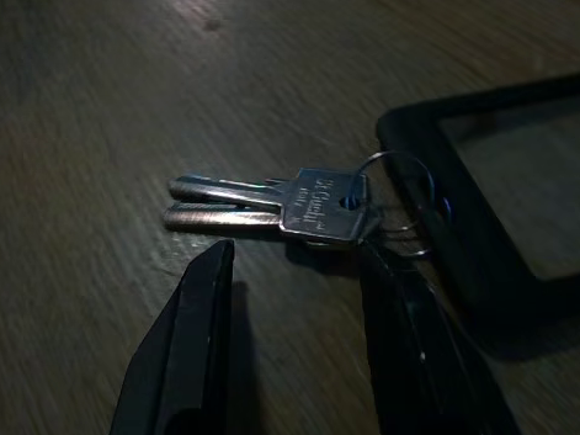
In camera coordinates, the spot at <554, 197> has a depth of 13.1 cm.
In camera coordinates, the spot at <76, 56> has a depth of 17.1 cm.
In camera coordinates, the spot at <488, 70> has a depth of 16.1 cm.
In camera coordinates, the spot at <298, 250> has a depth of 12.5 cm.
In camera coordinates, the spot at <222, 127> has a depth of 14.8 cm.
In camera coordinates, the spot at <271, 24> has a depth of 17.6 cm.
